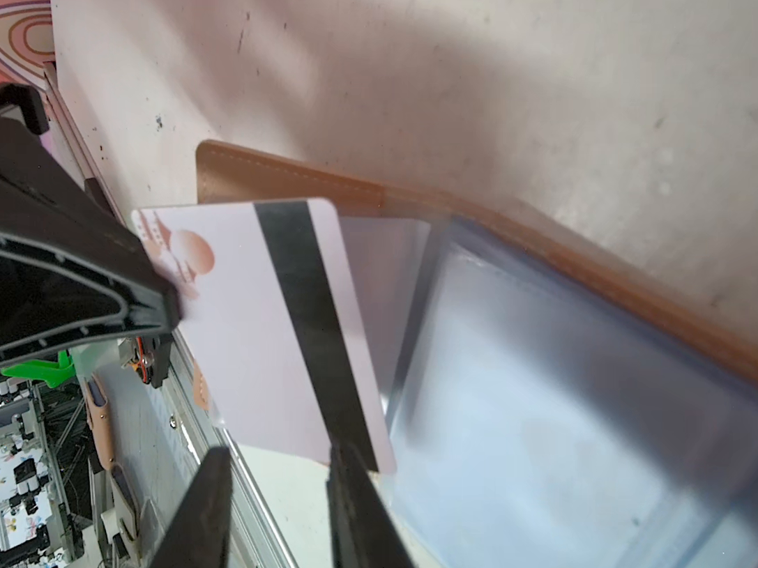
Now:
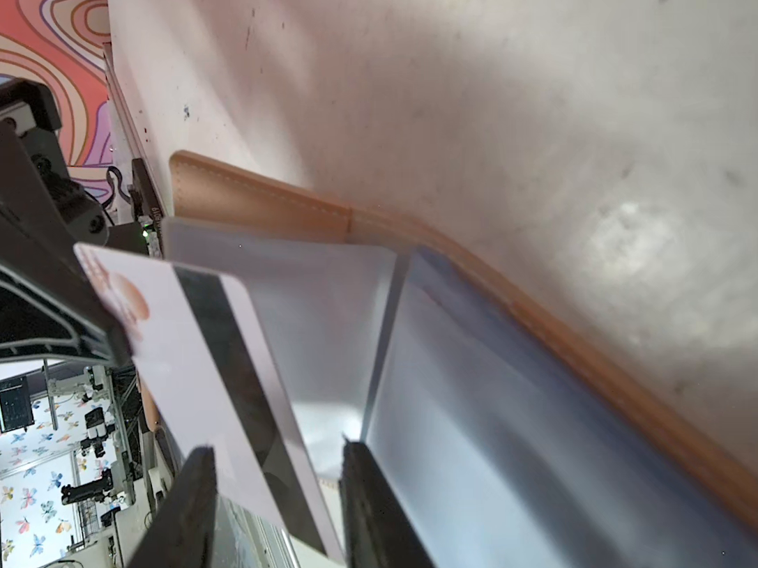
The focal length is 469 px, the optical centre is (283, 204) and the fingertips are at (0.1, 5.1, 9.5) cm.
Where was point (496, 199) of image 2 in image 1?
[530, 163]
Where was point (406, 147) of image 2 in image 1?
[429, 128]
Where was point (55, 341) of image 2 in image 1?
[94, 321]
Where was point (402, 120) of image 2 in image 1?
[425, 103]
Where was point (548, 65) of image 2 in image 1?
[579, 38]
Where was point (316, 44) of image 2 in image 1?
[325, 41]
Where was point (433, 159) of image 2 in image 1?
[460, 135]
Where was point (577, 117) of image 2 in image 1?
[610, 81]
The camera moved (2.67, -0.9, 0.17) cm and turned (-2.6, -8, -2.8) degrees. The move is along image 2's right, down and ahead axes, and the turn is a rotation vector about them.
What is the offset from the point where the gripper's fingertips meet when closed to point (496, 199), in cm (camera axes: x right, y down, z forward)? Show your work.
In image 1: (530, 163)
Lens distortion: small
With the camera's turn undone = (530, 163) rotated by (2.6, 8, 2.8) degrees = (625, 152)
Shift in x = 625 - 496 = 129 px
Pixels from centre = 625 - 283 = 342 px
Depth = (focal length * move right - pixels from centre * move ahead) / shift = (469 * 2.67 - 342 * 0.17) / 129 = (1252.23 - 58.14) / 129 = 1194.09 / 129 = 9.3 cm
Right of the camera = (x - centre x) * depth / focal length = (496 - 283) * 9.3 / 469 = 4.2 cm
Down from the camera = (y - centre y) * depth / focal length = (199 - 204) * 9.3 / 469 = -0.1 cm
Offset = (right, down, depth) - fingertips = (4.2, -0.1, 9.3) - (0.1, 5.1, 9.5) = (4.1, -5.2, -0.2) cm
Would the fingertips close on that exact spot? no
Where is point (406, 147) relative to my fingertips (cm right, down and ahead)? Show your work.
In image 1: (429, 128)
Lens distortion: small
With the camera's turn undone = (429, 128) rotated by (2.6, 8, 2.8) degrees = (511, 110)
Shift in x = 511 - 406 = 105 px
Pixels from centre = 511 - 283 = 228 px
Depth = (focal length * move right - pixels from centre * move ahead) / shift = (469 * 2.67 - 228 * 0.17) / 105 = (1252.23 - 38.76) / 105 = 1213.47 / 105 = 11.6 cm
Right of the camera = (x - centre x) * depth / focal length = (406 - 283) * 11.6 / 469 = 3.0 cm
Down from the camera = (y - centre y) * depth / focal length = (147 - 204) * 11.6 / 469 = -1.4 cm
Offset = (right, down, depth) - fingertips = (3.0, -1.4, 11.6) - (0.1, 5.1, 9.5) = (2.9, -6.5, 2.1) cm
Would the fingertips close on that exact spot? no
